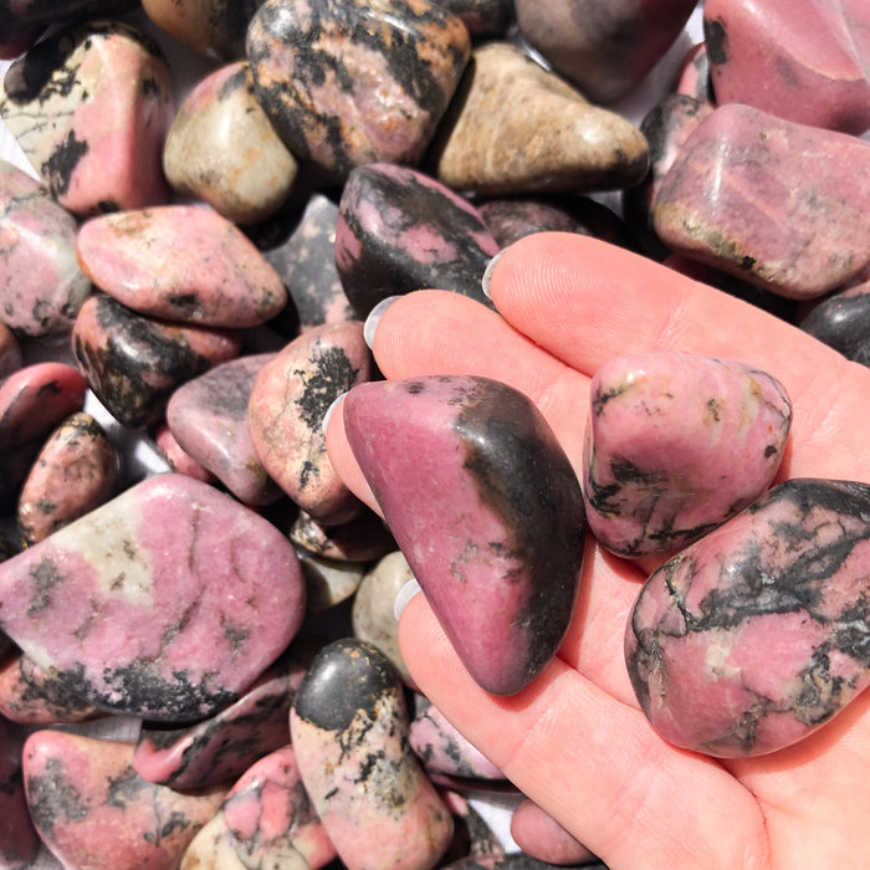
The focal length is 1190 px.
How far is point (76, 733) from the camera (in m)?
0.157
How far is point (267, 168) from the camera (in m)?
0.154
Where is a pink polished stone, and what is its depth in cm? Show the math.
Pixel: (180, 267)
Endpoints: (78, 238), (285, 295)
Span in pixels = √((285 − 78)² + (295 − 238)²) = 215 px
Physical span ≈ 2.7 cm
Depth = focal length × physical span ÷ span in pixels = 1190 × 2.7 ÷ 215 = 14.9 cm
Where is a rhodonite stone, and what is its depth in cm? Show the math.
Pixel: (477, 515)
Endpoints: (415, 378), (542, 666)
Span in pixels = √((542 − 415)² + (666 − 378)²) = 315 px
Physical span ≈ 3.2 cm
Depth = focal length × physical span ÷ span in pixels = 1190 × 3.2 ÷ 315 = 12.1 cm
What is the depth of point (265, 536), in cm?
14.5
